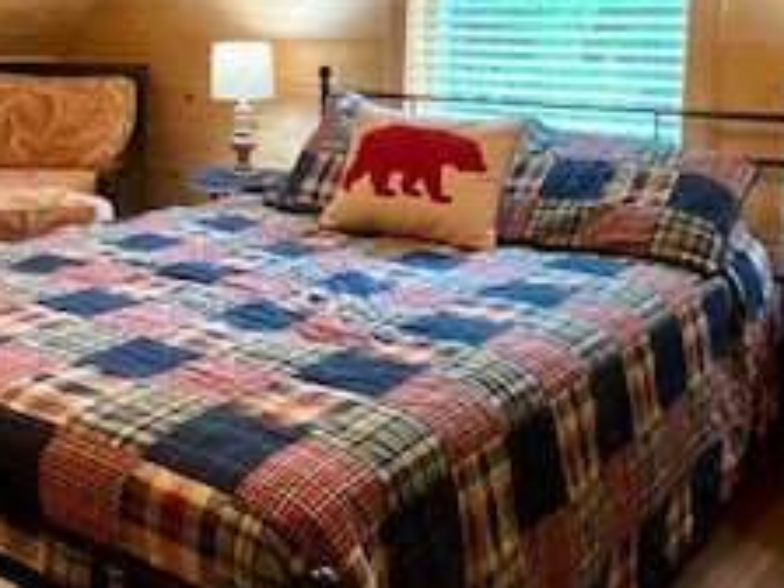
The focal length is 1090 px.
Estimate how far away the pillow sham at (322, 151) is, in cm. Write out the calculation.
Endpoints: (361, 95), (288, 212)
Physical span ≈ 40.7 cm
Span in pixels = √((361 − 288)² + (212 − 95)²) = 138 px
Depth = focal length × physical span / span in pixels = 1090 × 40.7 / 138 = 321.5 cm
